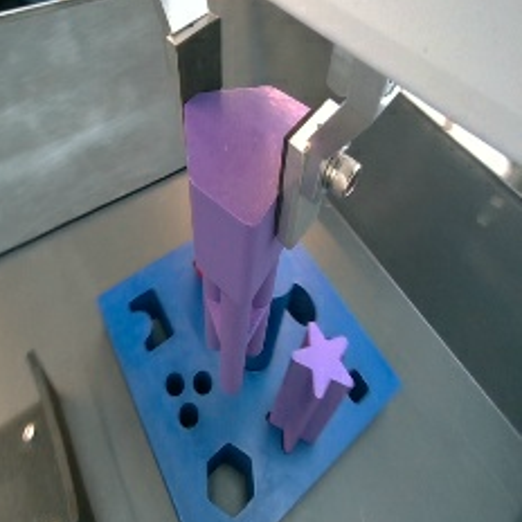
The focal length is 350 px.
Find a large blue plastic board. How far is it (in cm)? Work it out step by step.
Pixel: (151, 358)
Edge pixels: (149, 433), (349, 312)
Size in pixels = √((349 − 149)² + (433 − 312)²) = 234 px
Real size ≈ 22.6 cm
Depth = focal length × real size ÷ size in pixels = 350 × 22.6 ÷ 234 = 33.8 cm
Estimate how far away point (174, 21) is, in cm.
13.5
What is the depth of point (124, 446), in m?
0.35
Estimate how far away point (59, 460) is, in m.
0.29
